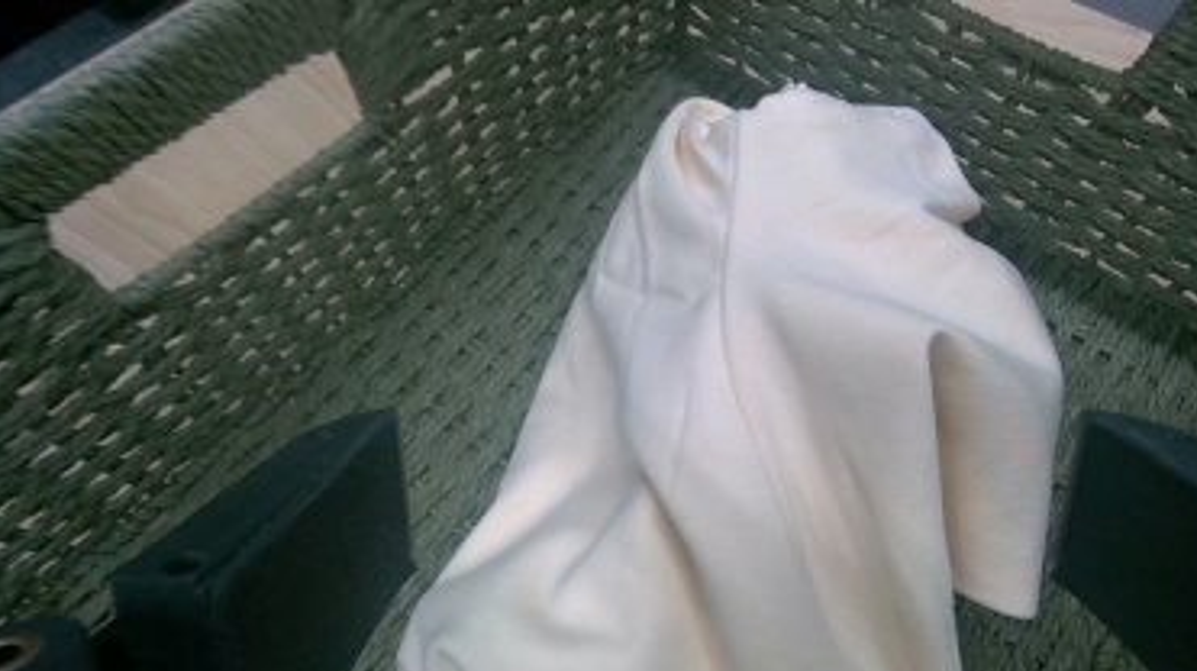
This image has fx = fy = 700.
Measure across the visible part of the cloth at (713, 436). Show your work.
Real size ≈ 13.5 cm
Endpoints: (527, 416), (1050, 474)
Size in the image = √((1050 − 527)² + (474 − 416)²) = 526 px
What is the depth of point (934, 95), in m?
0.242
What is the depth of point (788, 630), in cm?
13.1
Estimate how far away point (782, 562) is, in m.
0.134
